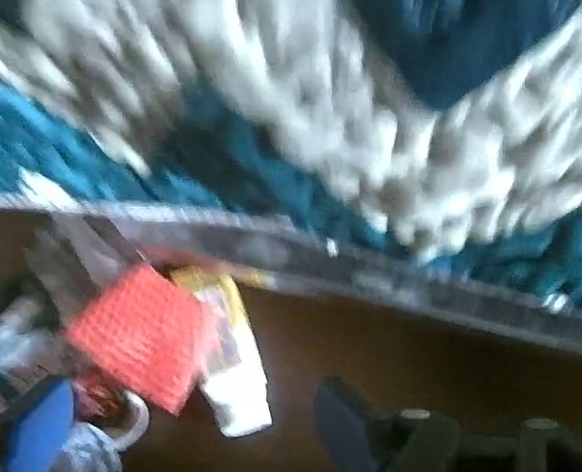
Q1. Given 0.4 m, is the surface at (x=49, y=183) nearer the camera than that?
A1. yes

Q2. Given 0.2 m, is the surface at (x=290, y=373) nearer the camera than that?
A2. no

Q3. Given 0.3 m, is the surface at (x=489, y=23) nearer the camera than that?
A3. yes

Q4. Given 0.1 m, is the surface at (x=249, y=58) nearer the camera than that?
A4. no

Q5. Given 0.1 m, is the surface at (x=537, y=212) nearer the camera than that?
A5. no

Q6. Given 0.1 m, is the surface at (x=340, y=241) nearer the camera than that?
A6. no

